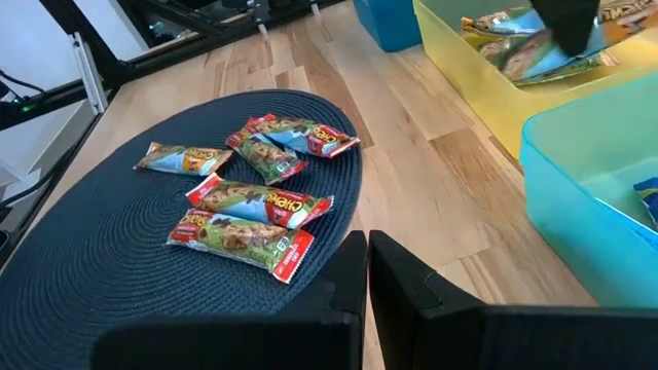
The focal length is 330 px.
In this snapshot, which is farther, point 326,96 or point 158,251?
point 326,96

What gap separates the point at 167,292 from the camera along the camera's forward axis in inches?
10.37

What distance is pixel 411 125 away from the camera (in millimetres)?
327

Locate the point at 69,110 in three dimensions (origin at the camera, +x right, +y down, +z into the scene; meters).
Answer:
(-0.505, -0.147, 0.666)

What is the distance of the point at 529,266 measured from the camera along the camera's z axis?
0.203 m

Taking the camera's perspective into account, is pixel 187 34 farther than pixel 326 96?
Yes

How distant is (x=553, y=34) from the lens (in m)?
0.247

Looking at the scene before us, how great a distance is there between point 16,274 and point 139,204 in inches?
5.01

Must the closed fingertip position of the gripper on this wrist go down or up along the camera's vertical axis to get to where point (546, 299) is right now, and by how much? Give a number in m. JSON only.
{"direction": "down", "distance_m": 0.044}

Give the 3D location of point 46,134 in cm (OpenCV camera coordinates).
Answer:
(-205.1, -37.5, 248.6)

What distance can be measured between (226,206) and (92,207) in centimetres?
19.8

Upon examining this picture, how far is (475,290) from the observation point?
202 millimetres

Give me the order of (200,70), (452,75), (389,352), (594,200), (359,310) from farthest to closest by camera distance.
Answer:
(200,70) → (452,75) → (594,200) → (389,352) → (359,310)

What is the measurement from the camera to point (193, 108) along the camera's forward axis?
48.2 cm

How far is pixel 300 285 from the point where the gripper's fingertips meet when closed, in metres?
0.138

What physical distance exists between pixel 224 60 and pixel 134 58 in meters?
0.215

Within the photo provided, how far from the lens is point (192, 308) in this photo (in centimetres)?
24.6

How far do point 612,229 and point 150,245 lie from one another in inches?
12.76

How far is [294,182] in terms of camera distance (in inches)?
12.24

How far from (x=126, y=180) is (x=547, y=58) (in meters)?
0.442

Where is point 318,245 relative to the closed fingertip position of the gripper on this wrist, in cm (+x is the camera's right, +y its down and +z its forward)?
(-1.9, 2.5, 14.6)

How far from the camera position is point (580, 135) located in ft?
0.679

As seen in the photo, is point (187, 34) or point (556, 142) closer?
point (556, 142)

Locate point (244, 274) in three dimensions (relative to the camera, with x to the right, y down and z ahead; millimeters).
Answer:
(-62, 65, 254)

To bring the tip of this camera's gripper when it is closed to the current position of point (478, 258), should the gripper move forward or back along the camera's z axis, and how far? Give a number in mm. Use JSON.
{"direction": "forward", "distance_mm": 106}

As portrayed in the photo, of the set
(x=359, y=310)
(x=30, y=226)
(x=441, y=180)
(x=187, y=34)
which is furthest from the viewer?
(x=187, y=34)

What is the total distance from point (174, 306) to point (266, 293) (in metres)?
0.073
